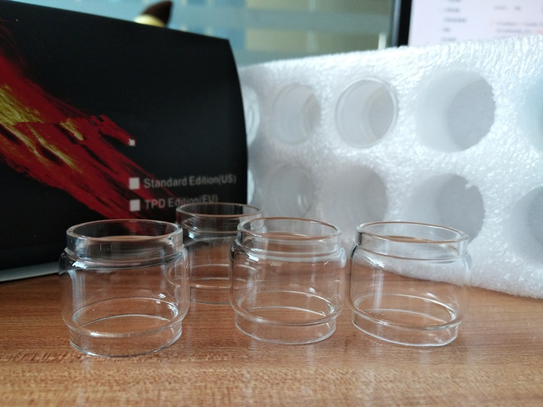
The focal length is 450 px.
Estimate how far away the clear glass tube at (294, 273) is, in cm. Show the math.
Edge pixels: (287, 217), (287, 344)
True size ≈ 3.3 cm
Apparent size = 344 - 217 = 127 px
Depth = focal length · true size / apparent size = 450 · 3.3 / 127 = 11.7 cm
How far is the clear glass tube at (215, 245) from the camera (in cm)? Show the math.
Edge pixels: (218, 202), (218, 304)
True size ≈ 3.2 cm
Apparent size = 304 - 202 = 102 px
Depth = focal length · true size / apparent size = 450 · 3.2 / 102 = 14.1 cm
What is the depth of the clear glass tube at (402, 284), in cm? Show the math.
Edge pixels: (407, 221), (407, 345)
True size ≈ 3.2 cm
Apparent size = 345 - 221 = 124 px
Depth = focal length · true size / apparent size = 450 · 3.2 / 124 = 11.6 cm
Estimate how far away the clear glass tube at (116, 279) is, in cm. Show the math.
Edge pixels: (124, 219), (124, 357)
True size ≈ 3.3 cm
Apparent size = 357 - 219 = 138 px
Depth = focal length · true size / apparent size = 450 · 3.3 / 138 = 10.8 cm
